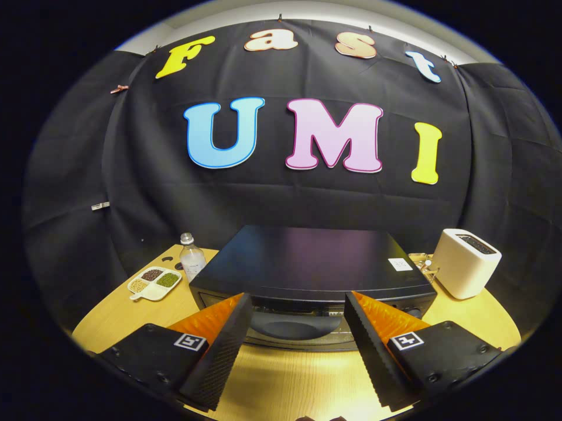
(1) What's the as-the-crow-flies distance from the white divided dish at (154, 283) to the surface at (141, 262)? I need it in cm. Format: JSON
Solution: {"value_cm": 52.5}
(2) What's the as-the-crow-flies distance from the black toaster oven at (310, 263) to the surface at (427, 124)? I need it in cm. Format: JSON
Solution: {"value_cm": 83.6}
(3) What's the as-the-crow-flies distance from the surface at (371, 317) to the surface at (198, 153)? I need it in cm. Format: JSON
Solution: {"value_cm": 76.4}
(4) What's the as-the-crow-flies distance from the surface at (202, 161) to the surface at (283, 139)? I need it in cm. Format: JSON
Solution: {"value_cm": 32.2}
